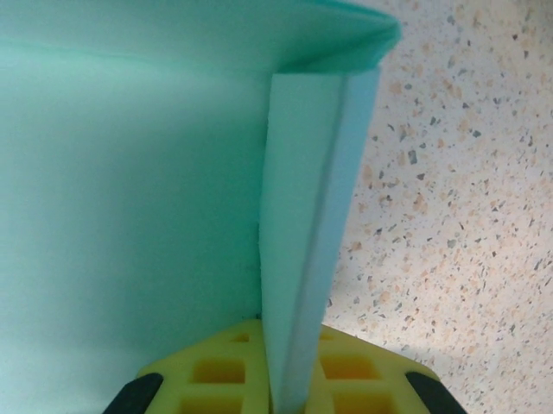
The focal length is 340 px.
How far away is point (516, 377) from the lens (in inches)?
6.75

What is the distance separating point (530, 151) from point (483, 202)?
0.092 ft

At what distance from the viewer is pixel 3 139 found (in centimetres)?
6.2

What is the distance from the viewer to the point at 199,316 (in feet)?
0.285

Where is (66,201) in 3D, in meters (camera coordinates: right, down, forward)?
(-0.043, -0.002, 0.069)

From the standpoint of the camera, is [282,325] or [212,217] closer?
[282,325]

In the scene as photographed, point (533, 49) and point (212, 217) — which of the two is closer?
point (212, 217)

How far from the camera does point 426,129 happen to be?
103mm

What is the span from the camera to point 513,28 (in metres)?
0.107

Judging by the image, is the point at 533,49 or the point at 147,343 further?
the point at 533,49

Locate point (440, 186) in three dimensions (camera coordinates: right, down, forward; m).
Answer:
(0.054, -0.008, 0.112)

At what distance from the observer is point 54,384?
3.10 inches

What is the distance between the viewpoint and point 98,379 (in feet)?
0.271

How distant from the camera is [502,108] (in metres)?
0.114

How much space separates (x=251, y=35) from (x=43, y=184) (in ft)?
0.164

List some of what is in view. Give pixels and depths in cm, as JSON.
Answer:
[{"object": "paper box", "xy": [121, 198], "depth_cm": 7.3}]

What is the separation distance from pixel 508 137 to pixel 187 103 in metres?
0.112

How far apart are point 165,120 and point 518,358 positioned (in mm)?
196
